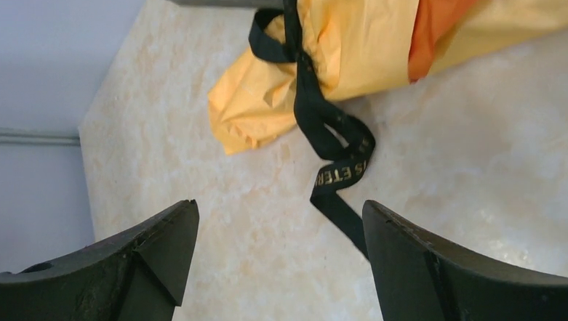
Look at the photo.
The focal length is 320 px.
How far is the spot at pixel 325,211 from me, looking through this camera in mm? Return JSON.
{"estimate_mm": 308}
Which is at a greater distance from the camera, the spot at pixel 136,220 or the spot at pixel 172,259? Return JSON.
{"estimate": "spot at pixel 136,220"}
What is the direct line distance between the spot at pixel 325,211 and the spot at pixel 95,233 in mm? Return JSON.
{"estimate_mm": 716}
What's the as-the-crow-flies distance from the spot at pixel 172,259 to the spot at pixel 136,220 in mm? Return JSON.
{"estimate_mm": 569}
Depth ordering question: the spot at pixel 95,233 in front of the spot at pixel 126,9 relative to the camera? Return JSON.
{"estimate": false}
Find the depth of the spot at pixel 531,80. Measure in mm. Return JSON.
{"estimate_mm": 203}
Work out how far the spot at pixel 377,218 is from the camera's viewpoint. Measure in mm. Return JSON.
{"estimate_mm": 126}
